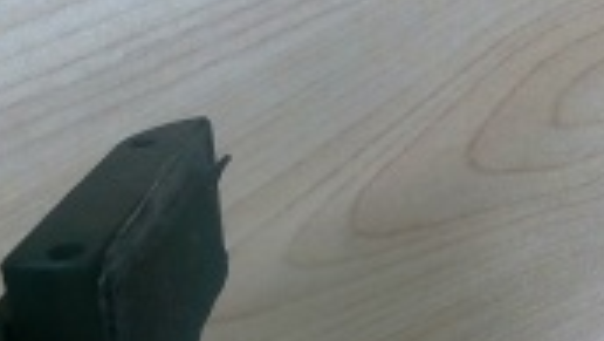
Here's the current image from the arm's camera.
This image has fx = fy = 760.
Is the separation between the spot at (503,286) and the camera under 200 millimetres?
Yes
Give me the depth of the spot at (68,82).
It's roughly 175 millimetres from the lens.
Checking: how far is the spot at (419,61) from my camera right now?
Somewhere near 169 millimetres.
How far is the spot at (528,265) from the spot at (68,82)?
Somewhere around 108 millimetres.
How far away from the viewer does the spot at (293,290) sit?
About 164 millimetres.
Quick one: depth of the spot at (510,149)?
Depth: 165 millimetres.
